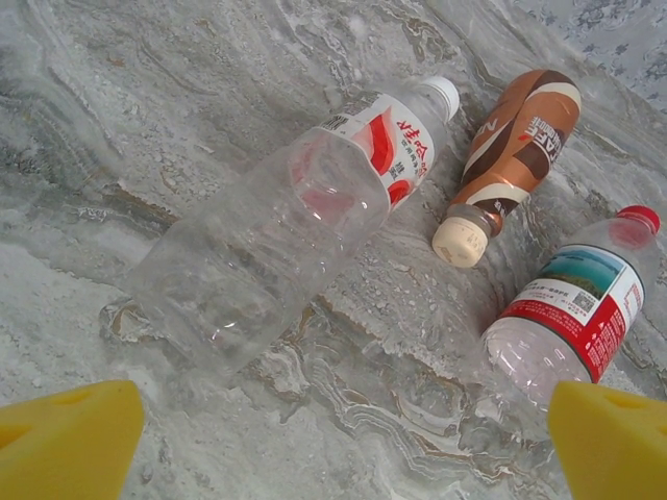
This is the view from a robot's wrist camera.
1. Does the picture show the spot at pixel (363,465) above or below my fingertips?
below
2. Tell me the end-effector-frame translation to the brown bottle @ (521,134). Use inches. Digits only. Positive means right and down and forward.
(4.7, -1.0, 8.3)
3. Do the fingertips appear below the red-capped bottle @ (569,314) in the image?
yes
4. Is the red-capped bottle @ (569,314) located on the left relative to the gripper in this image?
no
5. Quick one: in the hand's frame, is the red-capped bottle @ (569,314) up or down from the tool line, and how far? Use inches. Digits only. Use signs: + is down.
2.4
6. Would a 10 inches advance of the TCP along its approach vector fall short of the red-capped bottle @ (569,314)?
no
